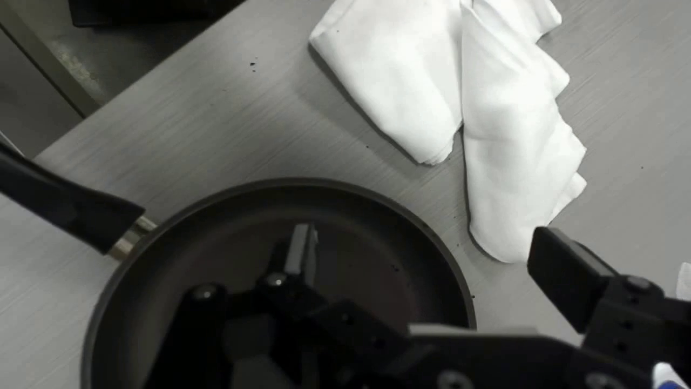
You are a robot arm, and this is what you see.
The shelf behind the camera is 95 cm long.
Input: How far back from the lens is the white cloth at 500,119? In cm, please. Digits only.
Output: 34.4
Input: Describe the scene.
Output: A dark round frying pan with a black handle sits on a brushed grey metal surface, with folded white cloth lying nearby. Black gripper parts reach in from the bottom and right edges. There are a few small dark specks on the surface.
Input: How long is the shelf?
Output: 95 cm
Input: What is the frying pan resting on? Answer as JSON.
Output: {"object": "frying pan", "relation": "on", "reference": "grey metal surface"}
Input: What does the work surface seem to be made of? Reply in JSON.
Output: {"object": "work surface", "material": "brushed metal"}
